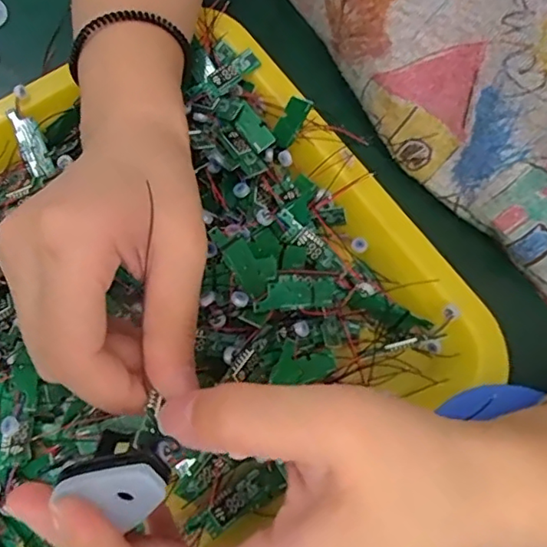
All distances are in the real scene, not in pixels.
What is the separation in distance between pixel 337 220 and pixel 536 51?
0.116m

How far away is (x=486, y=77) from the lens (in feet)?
0.833

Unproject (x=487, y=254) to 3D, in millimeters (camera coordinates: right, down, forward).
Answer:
(114, -13, 330)

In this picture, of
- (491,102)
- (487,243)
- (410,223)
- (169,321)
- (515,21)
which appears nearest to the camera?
(169,321)

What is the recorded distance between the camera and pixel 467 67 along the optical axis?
0.842ft

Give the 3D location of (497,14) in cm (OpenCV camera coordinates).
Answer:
(9.0, -10.7, 23.3)

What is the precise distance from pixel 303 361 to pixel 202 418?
12.5cm

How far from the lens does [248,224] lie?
0.886 feet

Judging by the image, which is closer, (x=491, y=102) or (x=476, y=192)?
(x=491, y=102)

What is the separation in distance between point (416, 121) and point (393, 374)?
0.126 metres

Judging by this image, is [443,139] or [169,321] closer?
[169,321]

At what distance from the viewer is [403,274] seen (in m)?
0.294

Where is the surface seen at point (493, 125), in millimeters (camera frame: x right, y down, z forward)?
(98, -70, 267)

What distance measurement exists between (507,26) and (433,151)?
75 mm

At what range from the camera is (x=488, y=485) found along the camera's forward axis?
176 millimetres

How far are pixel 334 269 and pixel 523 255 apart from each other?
0.097m

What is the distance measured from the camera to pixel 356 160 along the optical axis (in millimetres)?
287

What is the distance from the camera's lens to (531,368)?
1.019ft

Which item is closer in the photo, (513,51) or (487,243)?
(513,51)

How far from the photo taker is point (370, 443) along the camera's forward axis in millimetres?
154

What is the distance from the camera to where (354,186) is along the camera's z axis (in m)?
0.288

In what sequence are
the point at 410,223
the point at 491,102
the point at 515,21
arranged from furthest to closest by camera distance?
the point at 410,223 > the point at 491,102 > the point at 515,21

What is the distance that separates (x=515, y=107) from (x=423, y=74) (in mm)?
43
